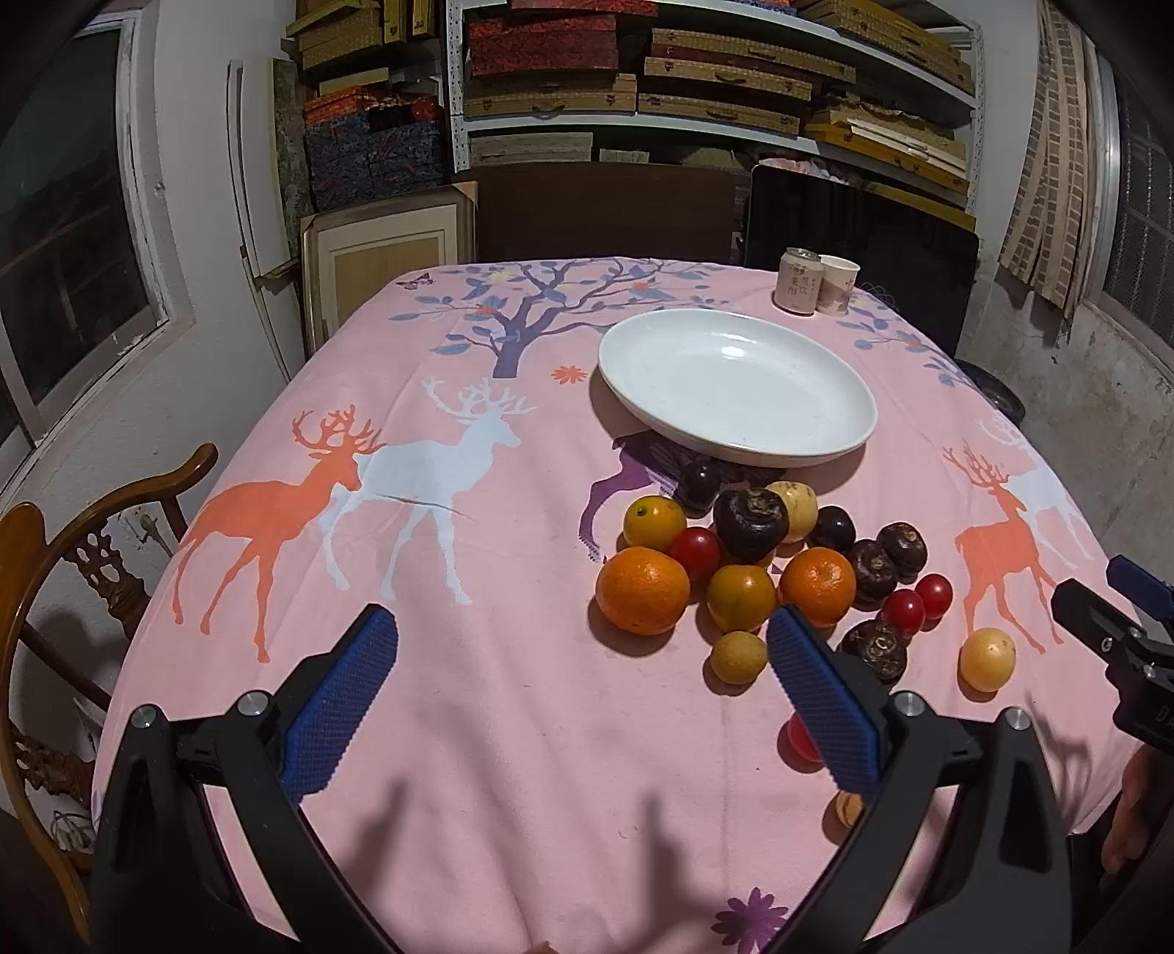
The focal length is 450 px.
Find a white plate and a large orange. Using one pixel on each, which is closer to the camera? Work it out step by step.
White plate: pixel (739, 389), depth ≈ 39.7 cm
Large orange: pixel (642, 588), depth ≈ 20.7 cm
Compare the depths: 20.7 < 39.7
Answer: large orange
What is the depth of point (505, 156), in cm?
117.3
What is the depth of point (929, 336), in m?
1.29
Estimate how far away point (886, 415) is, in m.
0.39
